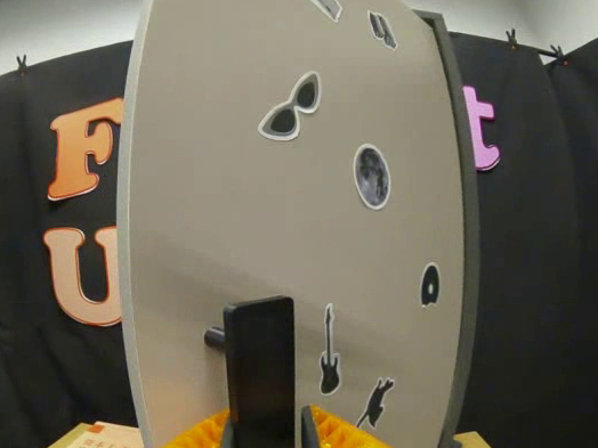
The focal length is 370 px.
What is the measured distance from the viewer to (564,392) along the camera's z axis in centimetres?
86.1

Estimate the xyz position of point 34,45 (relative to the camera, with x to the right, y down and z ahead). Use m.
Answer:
(-0.995, -0.838, 1.020)

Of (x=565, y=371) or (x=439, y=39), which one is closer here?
(x=439, y=39)

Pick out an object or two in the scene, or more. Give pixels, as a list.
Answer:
- small guitar (329,355)
- handle (261,410)
- moon disc (373,176)
- shoe cabinet door (244,205)

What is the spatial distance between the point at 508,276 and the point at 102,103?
129.5cm

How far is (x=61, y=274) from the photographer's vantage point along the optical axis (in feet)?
2.86

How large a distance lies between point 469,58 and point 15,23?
5.975 feet

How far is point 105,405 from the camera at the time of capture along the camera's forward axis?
842 mm

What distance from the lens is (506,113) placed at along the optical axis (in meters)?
0.98

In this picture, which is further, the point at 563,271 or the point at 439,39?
the point at 563,271

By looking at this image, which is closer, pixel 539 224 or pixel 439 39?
pixel 439 39

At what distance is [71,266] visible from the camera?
0.88m

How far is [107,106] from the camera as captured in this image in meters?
0.94

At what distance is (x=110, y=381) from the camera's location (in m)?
0.85

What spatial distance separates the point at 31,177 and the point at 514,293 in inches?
57.31

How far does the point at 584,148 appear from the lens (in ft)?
3.02

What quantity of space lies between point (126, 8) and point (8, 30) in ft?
2.10

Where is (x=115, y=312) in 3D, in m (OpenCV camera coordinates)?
(-0.476, 0.260, 0.864)
